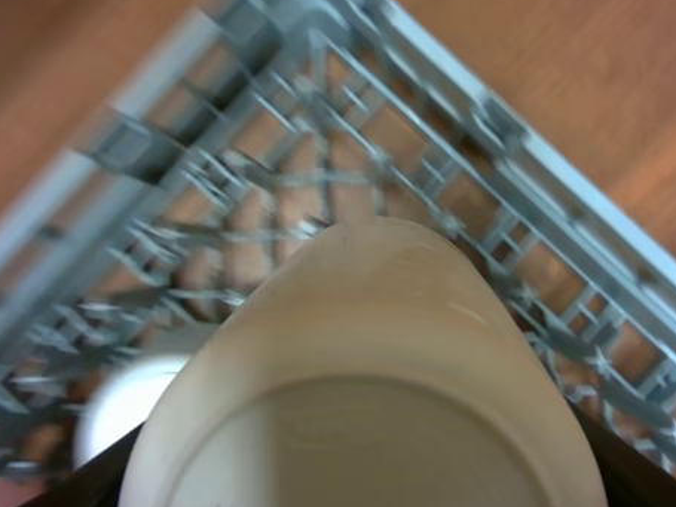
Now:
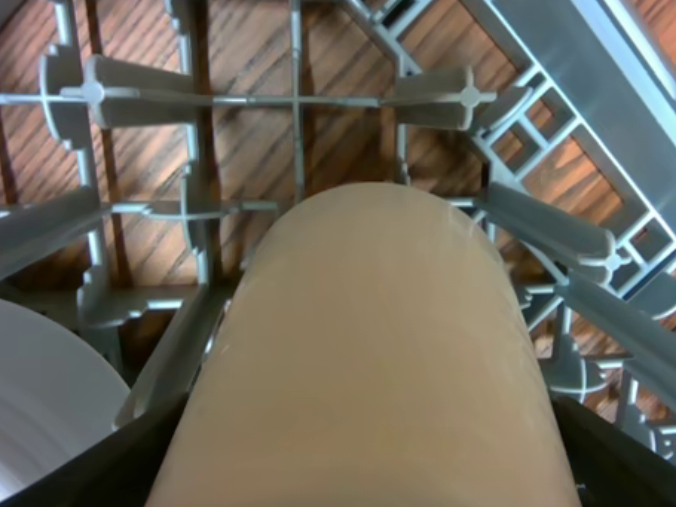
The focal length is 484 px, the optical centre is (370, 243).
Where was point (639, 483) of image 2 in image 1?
on the gripper
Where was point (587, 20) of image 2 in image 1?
[521, 183]
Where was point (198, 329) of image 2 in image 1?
hidden
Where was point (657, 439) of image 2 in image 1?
hidden
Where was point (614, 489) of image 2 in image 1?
on the gripper
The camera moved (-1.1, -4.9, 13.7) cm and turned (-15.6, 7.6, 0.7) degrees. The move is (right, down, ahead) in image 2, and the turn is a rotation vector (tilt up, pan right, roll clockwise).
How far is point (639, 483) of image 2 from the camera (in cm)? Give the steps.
Same point in image 1: it moves with the camera, so can't triangulate
Depth ≈ 6.2 cm
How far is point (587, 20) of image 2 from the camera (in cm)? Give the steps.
Same point in image 1: (521, 183)
Lens distortion: small
Without the rotation = (521, 183) rotated by (15.6, -7.6, -0.7) degrees = (459, 44)
Parallax in x = 459 − 587 = -128 px
Pixels from centre = 459 − 370 = 89 px
Depth = (focal length × move right − pixels from centre × move ahead) / parallax = (484 × (-1.1) − 89 × 13.7) / (-128) = (-532.4 − 1219.3) / (-128) = -1751.7 / (-128) = 13.7 cm
